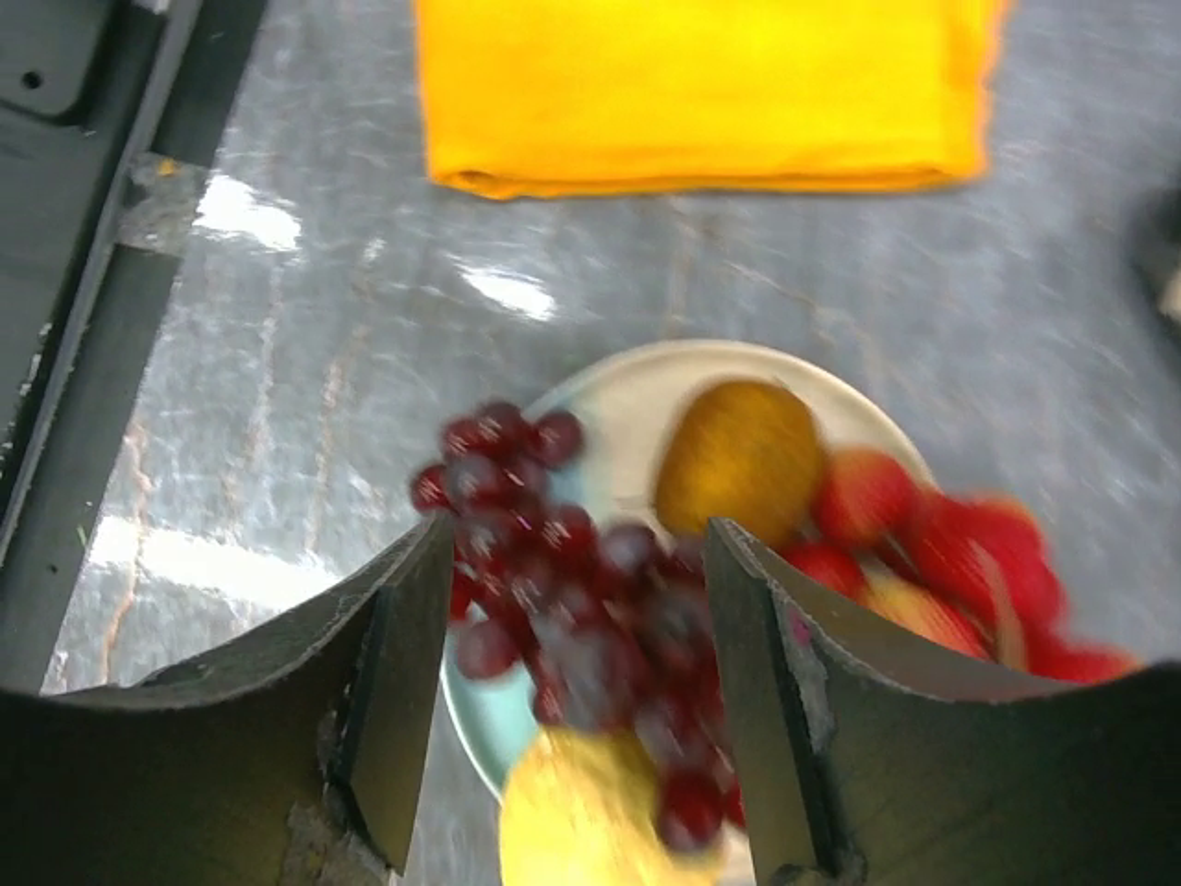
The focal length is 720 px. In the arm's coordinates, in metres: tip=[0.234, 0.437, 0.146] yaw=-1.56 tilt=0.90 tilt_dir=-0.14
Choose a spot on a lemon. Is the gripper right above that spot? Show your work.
Lemon: pixel (580, 794)
Going straight down, the gripper lands at: (535, 517)
Gap right in the picture ≈ 0.011 m
Gap up in the picture ≈ -0.082 m
Picture right, in the arm's axes = (cos(yaw), sin(yaw)) = (cos(-1.56), sin(-1.56)) = (0.011, -1.000)
Picture up, in the arm's axes = (-sin(yaw), cos(yaw)) = (1.000, 0.011)
Move = gap right · picture right + gap up · picture up = 0.011 · (0.011, -1.000) + (-0.082) · (1.000, 0.011) = (-0.082, -0.012) m
Goal = tip + move = (0.234, 0.437) + (-0.082, -0.012) = (0.152, 0.425) m
Length of the move = √((-0.082)² + (-0.012)²) = 0.083 m
Lined up (within 0.02 m)? 0.083 ≥ 0.02, so no
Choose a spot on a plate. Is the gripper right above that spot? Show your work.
Plate: pixel (630, 397)
Going straight down, the gripper lands at: (535, 517)
Gap right in the picture ≈ 0.042 m
Gap up in the picture ≈ 0.042 m
Picture right, in the arm's axes = (cos(yaw), sin(yaw)) = (cos(-1.56), sin(-1.56)) = (0.011, -1.000)
Picture up, in the arm's axes = (-sin(yaw), cos(yaw)) = (1.000, 0.011)
Move = gap right · picture right + gap up · picture up = 0.042 · (0.011, -1.000) + 0.042 · (1.000, 0.011) = (0.042, -0.042) m
Goal = tip + move = (0.234, 0.437) + (0.042, -0.042) = (0.276, 0.395) m
Length of the move = √(0.042² + (-0.042)²) = 0.059 m
Lined up (within 0.02 m)? 0.059 ≥ 0.02, so no
